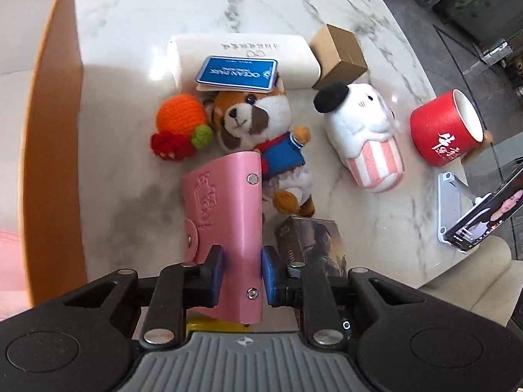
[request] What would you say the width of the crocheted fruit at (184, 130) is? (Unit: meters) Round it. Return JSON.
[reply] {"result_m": 0.05}
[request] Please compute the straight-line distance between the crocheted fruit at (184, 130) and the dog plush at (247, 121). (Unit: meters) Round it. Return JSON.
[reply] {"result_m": 0.05}
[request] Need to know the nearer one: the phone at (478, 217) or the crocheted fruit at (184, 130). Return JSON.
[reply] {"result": "crocheted fruit"}
